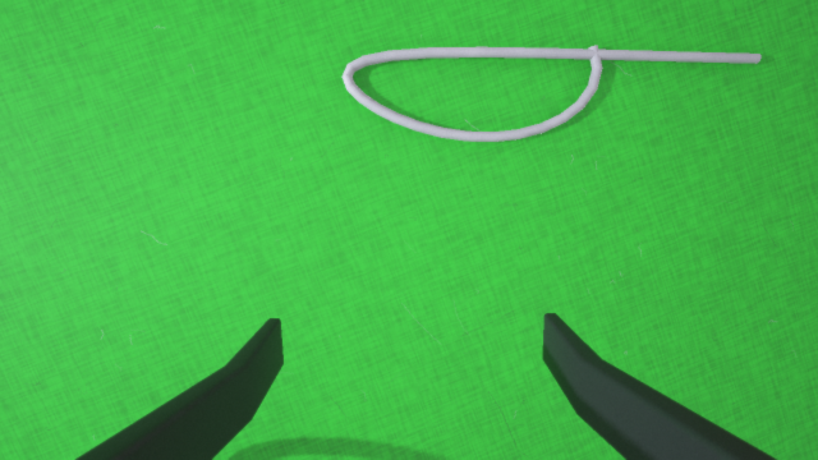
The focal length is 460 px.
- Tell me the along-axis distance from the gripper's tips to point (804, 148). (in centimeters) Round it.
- ~17 centimeters
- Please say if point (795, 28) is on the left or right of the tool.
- right
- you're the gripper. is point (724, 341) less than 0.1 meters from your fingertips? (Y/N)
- N
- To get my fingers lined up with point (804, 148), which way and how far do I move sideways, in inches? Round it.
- right by 10 inches
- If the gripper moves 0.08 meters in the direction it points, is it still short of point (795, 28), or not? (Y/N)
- Y
